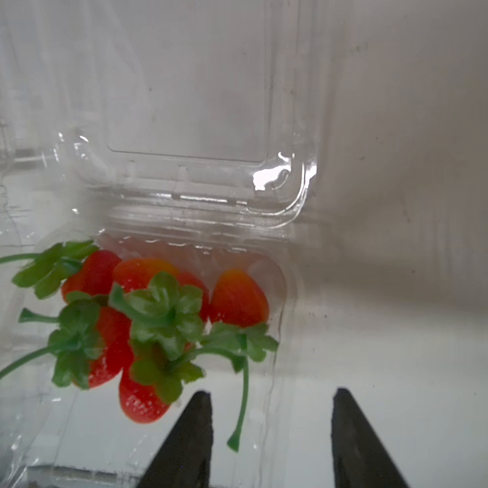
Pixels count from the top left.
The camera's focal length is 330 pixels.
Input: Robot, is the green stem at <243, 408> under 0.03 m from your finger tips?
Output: No
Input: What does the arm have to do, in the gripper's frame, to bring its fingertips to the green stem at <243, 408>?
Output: Left by 0.009 m / down by 0.052 m / forward by 0.040 m
